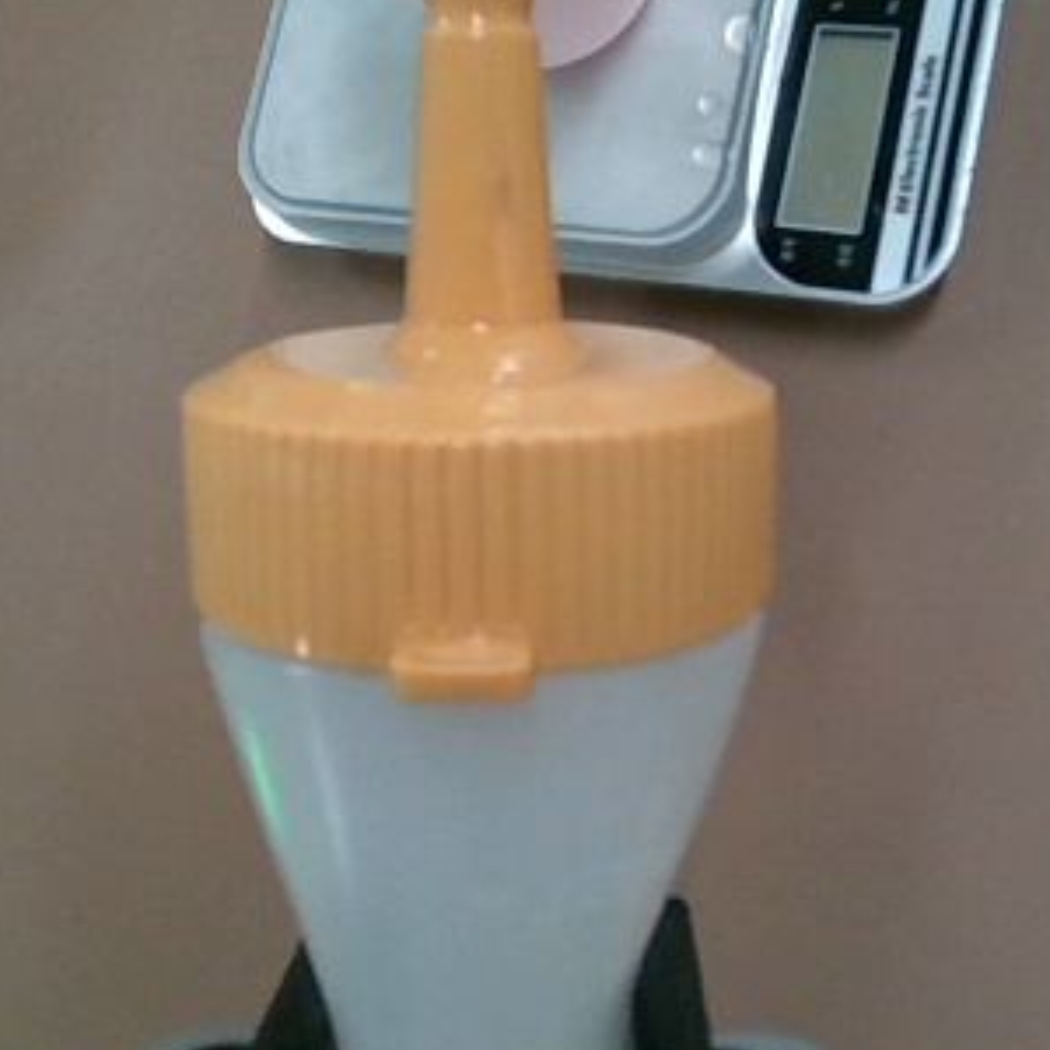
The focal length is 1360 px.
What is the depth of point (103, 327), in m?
0.431
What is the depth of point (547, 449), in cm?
9.7
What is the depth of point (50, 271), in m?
0.441
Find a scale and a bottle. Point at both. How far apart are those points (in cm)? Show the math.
Scale: at (775, 138), depth ≈ 34.3 cm
Bottle: at (477, 516), depth ≈ 9.8 cm
Offset across the image ≈ 10.5 cm
Depth offset = 34.3 - 9.8 = 24.5 cm
Distance = √(offset across the image² + depth offset²) = √(10.5² + 24.5²) = 26.7 cm
